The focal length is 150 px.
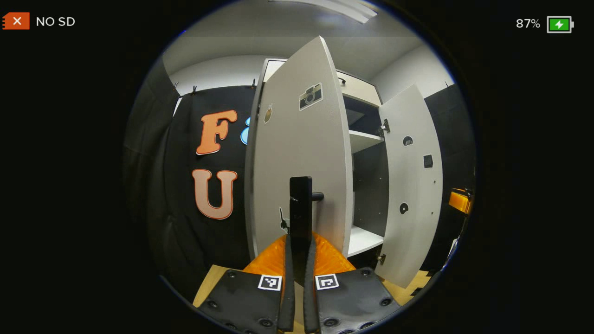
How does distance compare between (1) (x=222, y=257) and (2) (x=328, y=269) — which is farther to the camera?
(1) (x=222, y=257)

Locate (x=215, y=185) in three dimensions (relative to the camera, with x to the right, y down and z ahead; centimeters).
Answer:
(-38.7, 9.0, 62.9)

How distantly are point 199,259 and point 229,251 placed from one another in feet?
0.805

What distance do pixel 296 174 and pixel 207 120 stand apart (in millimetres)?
726

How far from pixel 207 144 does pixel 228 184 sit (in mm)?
256

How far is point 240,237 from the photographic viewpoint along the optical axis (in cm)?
61.7

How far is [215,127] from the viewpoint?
646 mm

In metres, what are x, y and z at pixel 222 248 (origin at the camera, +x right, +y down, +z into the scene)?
(-0.391, 0.475, 0.598)

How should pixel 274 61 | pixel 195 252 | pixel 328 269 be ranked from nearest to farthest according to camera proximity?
1. pixel 328 269
2. pixel 274 61
3. pixel 195 252

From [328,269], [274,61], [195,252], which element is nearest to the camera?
[328,269]

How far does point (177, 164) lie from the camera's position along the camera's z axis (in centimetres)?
58.4

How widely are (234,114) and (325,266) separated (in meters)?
0.794

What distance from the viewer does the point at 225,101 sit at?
674 mm

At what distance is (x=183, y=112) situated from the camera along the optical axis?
0.610 meters

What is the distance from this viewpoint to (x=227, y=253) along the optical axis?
598 mm

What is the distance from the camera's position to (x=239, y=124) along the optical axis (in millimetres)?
688

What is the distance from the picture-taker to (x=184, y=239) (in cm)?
55.4

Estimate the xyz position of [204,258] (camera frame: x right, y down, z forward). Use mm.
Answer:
(-525, 582, 571)

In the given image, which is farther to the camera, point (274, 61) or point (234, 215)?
point (234, 215)

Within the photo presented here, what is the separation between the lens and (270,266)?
0.246 feet

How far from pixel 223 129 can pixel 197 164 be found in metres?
0.245

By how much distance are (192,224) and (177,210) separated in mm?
114

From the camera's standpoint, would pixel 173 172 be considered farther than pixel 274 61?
Yes
